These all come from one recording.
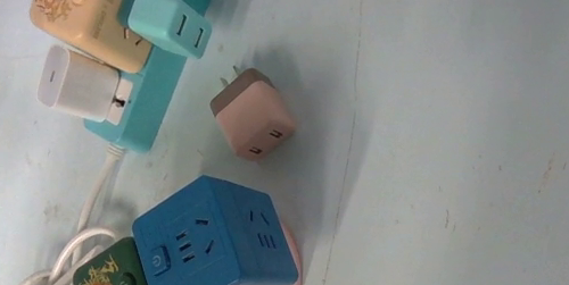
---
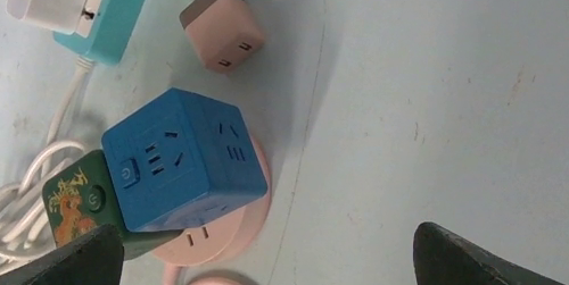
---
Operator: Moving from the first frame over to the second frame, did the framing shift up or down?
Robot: Down.
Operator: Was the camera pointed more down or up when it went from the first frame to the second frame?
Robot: Down.
